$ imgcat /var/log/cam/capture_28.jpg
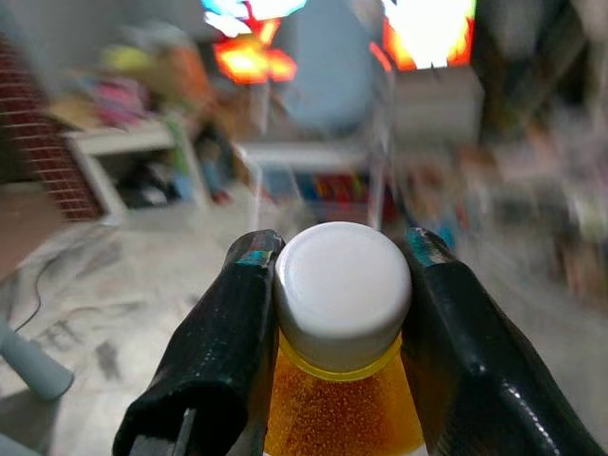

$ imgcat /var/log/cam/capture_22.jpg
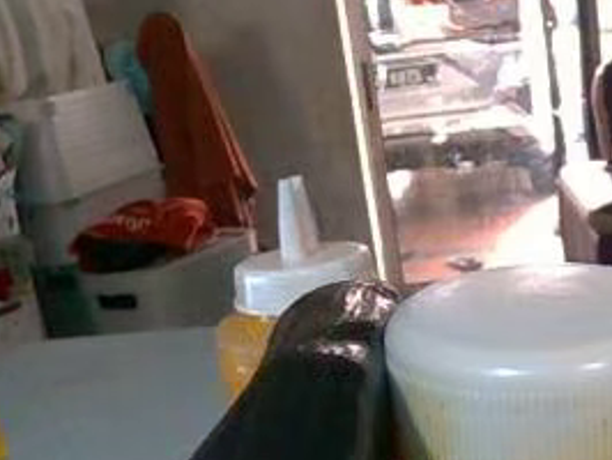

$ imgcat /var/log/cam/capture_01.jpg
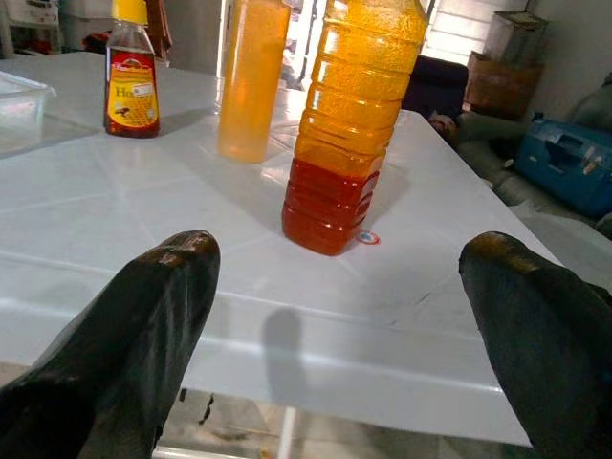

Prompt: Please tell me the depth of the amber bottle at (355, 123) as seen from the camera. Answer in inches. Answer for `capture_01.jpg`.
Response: The distance between the lens and the amber bottle at (355, 123) is 9.4 inches.

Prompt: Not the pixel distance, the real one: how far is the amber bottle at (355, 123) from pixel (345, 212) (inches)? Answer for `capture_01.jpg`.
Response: Going straight from the amber bottle at (355, 123) to pixel (345, 212) covers 2.3 inches.

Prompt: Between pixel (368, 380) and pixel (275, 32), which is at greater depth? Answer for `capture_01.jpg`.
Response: Between pixel (368, 380) and pixel (275, 32), the object deeper in the scene is pixel (275, 32).

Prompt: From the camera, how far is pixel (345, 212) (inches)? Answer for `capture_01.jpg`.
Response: Pixel (345, 212) has a depth from the camera of 10.3 inches.

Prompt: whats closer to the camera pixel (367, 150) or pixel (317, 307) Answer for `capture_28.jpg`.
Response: Of pixel (367, 150) and pixel (317, 307), the camera is closer to pixel (317, 307).

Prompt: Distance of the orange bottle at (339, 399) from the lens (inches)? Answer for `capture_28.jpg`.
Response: In camera coordinates, the orange bottle at (339, 399) has a depth of 3.4 inches.

